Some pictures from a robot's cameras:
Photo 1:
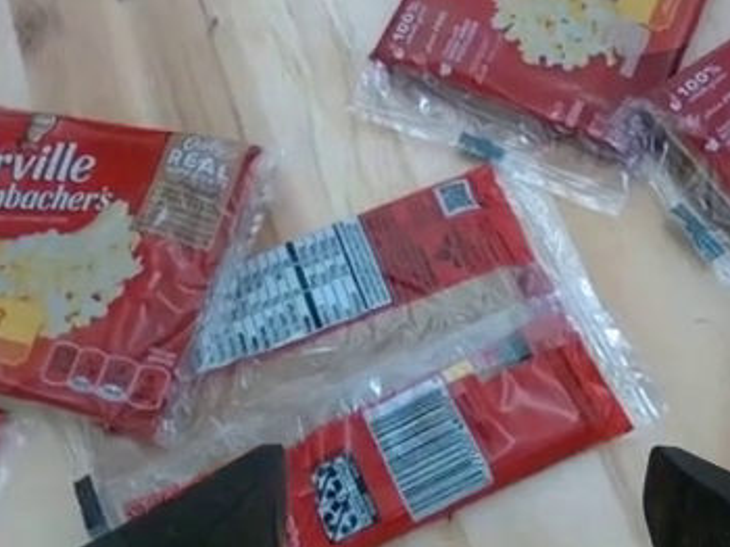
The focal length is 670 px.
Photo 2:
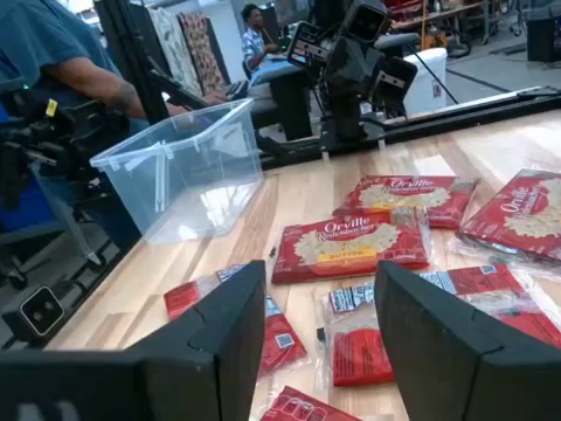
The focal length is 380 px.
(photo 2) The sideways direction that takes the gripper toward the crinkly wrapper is right.
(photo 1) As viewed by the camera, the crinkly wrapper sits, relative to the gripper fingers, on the left.
